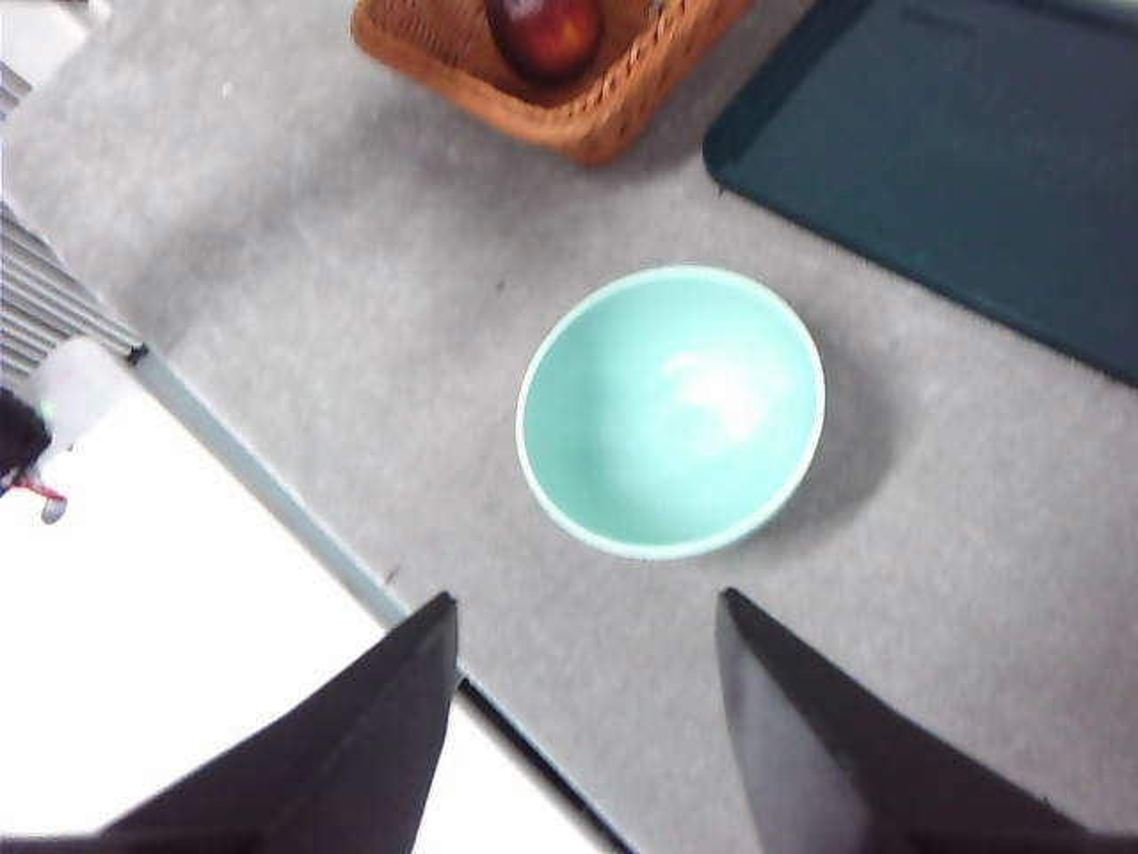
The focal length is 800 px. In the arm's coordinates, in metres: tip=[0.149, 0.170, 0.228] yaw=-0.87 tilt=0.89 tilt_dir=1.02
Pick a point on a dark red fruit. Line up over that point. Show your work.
Dark red fruit: pixel (548, 32)
Spot straight below the gripper: (783, 741)
Offset right in the picture: about -0.077 m
Offset up in the picture: about 0.341 m
Picture right, in the arm's axes = (cos(yaw), sin(yaw)) = (cos(-0.87), sin(-0.87)) = (0.645, -0.764)
Picture up, in the arm's axes = (-sin(yaw), cos(yaw)) = (0.764, 0.645)
Move = offset right * picture right + offset up * picture up = -0.077 * (0.645, -0.764) + 0.341 * (0.764, 0.645) = (0.211, 0.279) m
Goal = tip + move = (0.149, 0.170) + (0.211, 0.279) = (0.360, 0.449) m
Length of the move = sqrt(0.211^2 + 0.279^2) = 0.350 m
Lined up to begin with (within 0.02 m)? 0.350 >= 0.02, so no
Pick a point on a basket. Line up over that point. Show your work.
Basket: pixel (587, 98)
Spot straight below the gripper: (783, 741)
Offset right in the picture: about -0.050 m
Offset up in the picture: about 0.270 m
Picture right, in the arm's axes = (cos(yaw), sin(yaw)) = (cos(-0.87), sin(-0.87)) = (0.645, -0.764)
Picture up, in the arm's axes = (-sin(yaw), cos(yaw)) = (0.764, 0.645)
Move = offset right * picture right + offset up * picture up = -0.050 * (0.645, -0.764) + 0.270 * (0.764, 0.645) = (0.174, 0.212) m
Goal = tip + move = (0.149, 0.170) + (0.174, 0.212) = (0.323, 0.382) m
Length of the move = sqrt(0.174^2 + 0.212^2) = 0.274 m
Lined up to begin with (within 0.02 m)? 0.274 >= 0.02, so no
